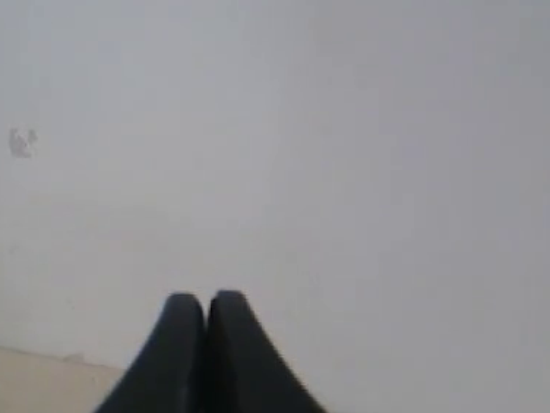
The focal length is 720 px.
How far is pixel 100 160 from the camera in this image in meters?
0.66

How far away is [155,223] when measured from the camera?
680mm

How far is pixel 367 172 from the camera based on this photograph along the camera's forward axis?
64.0 centimetres

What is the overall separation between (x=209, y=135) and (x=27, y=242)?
21.9 centimetres

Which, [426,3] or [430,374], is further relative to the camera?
[430,374]

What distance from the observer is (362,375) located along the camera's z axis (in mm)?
709

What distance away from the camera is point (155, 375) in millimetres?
89

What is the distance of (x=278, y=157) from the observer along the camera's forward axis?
644 millimetres

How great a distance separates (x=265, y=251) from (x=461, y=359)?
0.20 meters

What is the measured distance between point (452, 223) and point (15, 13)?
1.411 feet

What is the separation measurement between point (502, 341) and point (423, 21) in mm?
297

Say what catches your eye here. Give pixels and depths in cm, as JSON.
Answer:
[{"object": "pale wall", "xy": [332, 50], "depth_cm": 60.6}]

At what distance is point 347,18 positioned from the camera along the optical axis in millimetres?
596

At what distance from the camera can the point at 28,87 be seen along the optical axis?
646 mm

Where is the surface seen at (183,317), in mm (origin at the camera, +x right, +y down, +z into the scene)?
(-13, 16, 105)

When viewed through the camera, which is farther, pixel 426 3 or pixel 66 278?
pixel 66 278

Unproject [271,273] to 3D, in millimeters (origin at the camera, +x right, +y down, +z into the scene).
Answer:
(-4, 62, 683)
